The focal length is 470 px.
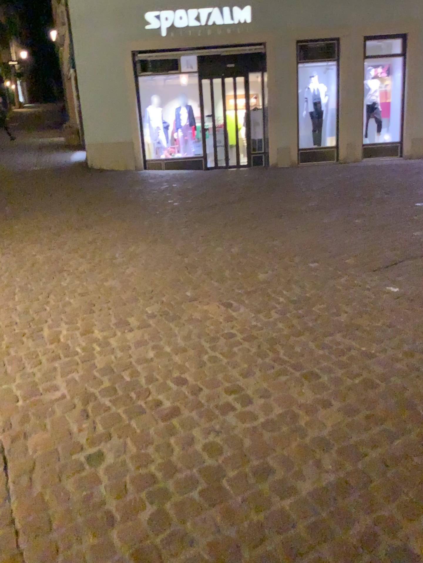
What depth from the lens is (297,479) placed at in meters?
1.77

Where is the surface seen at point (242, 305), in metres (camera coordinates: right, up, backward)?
(0.23, -0.22, -3.34)

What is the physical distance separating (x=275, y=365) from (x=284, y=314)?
68 cm

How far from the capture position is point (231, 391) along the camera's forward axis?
7.66 feet

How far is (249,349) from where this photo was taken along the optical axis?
2.74 m

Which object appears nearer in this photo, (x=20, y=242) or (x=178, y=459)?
(x=178, y=459)

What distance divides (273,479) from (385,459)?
47 cm

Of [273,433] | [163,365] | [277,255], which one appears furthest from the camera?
[277,255]

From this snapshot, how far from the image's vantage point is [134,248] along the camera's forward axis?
4.59 metres

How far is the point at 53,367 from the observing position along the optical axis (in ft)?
8.44

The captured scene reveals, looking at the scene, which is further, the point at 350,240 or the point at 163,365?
the point at 350,240

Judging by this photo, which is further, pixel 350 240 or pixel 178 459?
pixel 350 240

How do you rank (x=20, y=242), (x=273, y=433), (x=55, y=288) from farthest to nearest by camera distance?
(x=20, y=242) > (x=55, y=288) > (x=273, y=433)

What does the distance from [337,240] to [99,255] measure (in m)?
2.40

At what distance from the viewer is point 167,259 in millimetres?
4285

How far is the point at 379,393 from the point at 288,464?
695 mm

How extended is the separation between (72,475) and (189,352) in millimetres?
1059

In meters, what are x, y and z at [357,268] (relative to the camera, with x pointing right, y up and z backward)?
(1.26, 0.06, -4.02)

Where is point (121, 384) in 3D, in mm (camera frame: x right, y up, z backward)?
(-462, -567, -2408)

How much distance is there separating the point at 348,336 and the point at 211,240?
229cm

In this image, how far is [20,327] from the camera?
3027mm

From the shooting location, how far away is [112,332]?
2.97m

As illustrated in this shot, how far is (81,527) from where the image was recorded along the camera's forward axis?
5.19 ft
